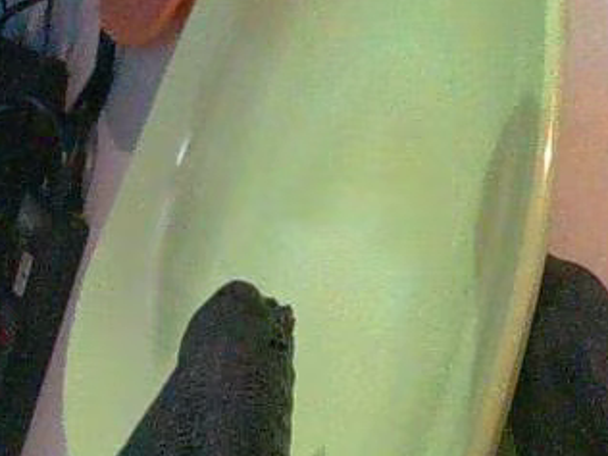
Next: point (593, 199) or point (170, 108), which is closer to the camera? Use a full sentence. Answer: Of point (170, 108) and point (593, 199), the one nearer the lens is point (593, 199).
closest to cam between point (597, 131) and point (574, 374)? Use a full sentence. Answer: Comparing point (597, 131) with point (574, 374), the nearer to the camera is point (574, 374).
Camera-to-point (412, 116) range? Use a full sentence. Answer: Along the camera's viewing axis, point (412, 116) is 0.151 m out.
